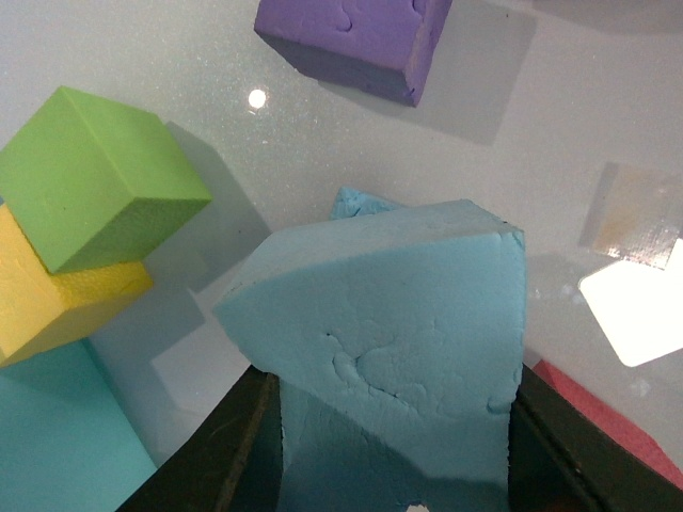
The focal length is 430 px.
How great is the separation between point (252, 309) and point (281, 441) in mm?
28

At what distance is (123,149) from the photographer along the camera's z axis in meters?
0.186

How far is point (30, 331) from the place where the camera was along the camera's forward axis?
0.198 m

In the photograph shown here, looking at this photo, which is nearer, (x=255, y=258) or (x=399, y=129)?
(x=255, y=258)

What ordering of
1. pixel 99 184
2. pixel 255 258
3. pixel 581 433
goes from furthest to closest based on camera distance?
1. pixel 99 184
2. pixel 255 258
3. pixel 581 433

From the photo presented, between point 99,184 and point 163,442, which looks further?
point 163,442

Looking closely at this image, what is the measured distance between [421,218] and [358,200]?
0.197 feet

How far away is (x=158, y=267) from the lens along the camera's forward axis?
25.1cm

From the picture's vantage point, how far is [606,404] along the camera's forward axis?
0.640ft

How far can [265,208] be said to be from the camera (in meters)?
0.231

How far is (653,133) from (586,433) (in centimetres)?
17.0

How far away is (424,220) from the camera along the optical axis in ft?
0.302

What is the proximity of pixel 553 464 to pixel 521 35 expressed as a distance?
0.190 m

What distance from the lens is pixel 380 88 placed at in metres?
0.185

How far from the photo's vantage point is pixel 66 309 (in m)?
0.194

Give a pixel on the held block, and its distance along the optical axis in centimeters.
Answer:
(395, 332), 7.9 centimeters

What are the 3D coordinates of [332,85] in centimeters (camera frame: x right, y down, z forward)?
(-0.4, -8.9, 21.6)

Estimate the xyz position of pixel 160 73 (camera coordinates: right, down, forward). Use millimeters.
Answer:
(-101, -106, 237)
